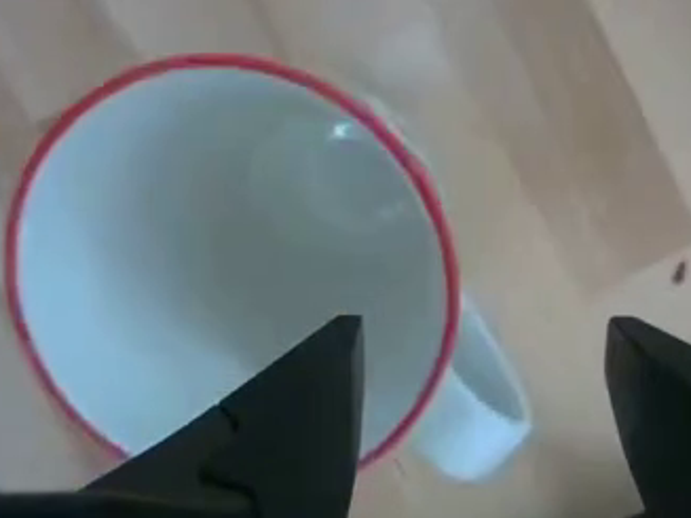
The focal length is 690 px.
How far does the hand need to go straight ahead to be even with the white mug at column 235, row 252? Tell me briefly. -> 9.4 centimetres ahead.
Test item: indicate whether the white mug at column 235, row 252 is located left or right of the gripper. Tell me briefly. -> Left, that's it.
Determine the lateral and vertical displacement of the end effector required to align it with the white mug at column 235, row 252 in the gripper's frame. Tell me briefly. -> Go 7.2 centimetres left and 2.2 centimetres down.
